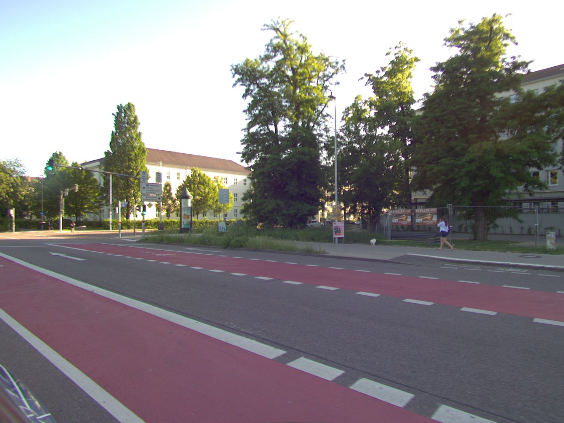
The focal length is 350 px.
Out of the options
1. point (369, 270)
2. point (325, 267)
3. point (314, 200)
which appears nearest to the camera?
point (369, 270)

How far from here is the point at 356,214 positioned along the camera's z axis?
2407 cm

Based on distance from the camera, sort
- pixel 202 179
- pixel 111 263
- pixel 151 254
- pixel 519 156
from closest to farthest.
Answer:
pixel 111 263, pixel 151 254, pixel 519 156, pixel 202 179

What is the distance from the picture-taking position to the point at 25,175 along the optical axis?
52993mm

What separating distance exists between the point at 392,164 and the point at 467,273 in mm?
12550

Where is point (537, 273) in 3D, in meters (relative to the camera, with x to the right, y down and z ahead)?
(7.48, 1.77, 10.05)

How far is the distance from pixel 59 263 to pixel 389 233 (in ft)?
58.9

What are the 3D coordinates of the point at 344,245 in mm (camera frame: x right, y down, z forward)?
(3561, 1859, 19903)

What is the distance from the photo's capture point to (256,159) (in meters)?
33.9

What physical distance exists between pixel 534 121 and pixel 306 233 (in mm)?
15834

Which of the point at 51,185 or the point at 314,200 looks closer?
the point at 314,200

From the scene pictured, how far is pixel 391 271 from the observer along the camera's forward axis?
10.6 meters

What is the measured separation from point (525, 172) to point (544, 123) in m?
3.06

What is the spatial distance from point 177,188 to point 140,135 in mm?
12551

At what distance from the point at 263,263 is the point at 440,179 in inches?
603

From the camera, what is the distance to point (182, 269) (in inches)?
424

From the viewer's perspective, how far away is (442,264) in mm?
12731

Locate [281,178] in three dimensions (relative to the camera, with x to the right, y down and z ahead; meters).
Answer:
(0.01, -2.59, 28.72)

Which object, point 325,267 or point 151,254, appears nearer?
point 325,267

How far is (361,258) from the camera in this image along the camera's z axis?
46.7 ft

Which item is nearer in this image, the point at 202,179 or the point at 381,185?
the point at 381,185

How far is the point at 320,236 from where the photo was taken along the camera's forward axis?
73.9 feet

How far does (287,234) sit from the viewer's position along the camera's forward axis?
2428cm
